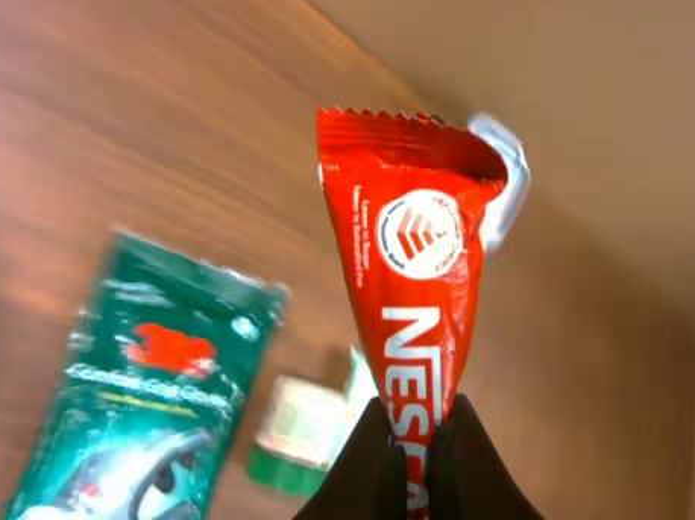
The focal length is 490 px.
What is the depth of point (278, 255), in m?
0.46
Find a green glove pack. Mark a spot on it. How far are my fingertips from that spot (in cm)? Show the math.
Where the fingertips would meet: at (414, 422), depth: about 9.5 cm
Green glove pack: at (181, 317), depth: about 39.7 cm
Ahead = object depth - fingertip depth = 39.7 - 9.5 = 30.2 cm
Right of the fingertips: about -19.2 cm
Down from the fingertips: about 2.2 cm
Straight-line distance = sqrt(ahead^2 + right^2 + down^2) = sqrt(30.2^2 + (-19.2)^2 + 2.2^2) = 35.9 cm
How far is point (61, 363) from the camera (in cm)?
34.9
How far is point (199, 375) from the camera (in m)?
0.40
